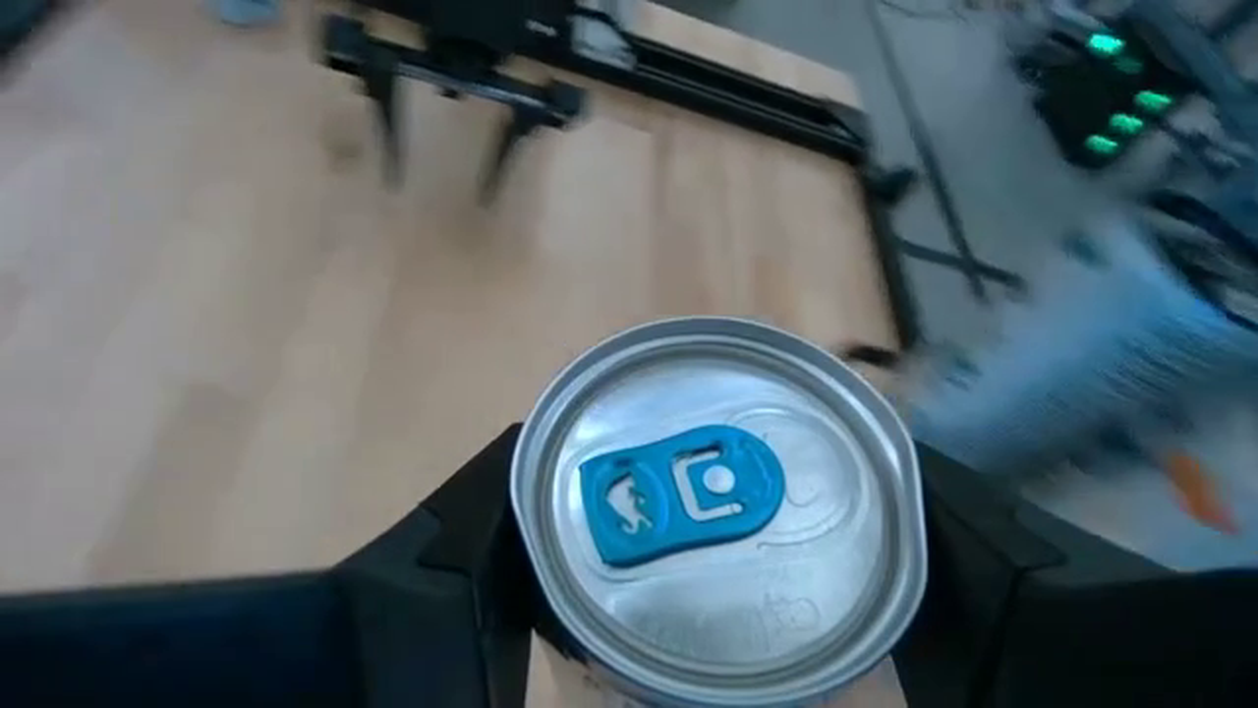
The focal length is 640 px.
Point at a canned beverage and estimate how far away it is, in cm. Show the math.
Location: (718, 484)
Opposite edges: (515, 512), (920, 512)
Span in the image = 920 - 515 = 405 px
Actual span ≈ 5.2 cm
Depth = focal length · actual span / span in the image = 640 · 5.2 / 405 = 8.2 cm
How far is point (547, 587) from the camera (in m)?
0.075
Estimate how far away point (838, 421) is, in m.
0.089
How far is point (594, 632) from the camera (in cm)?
7.3
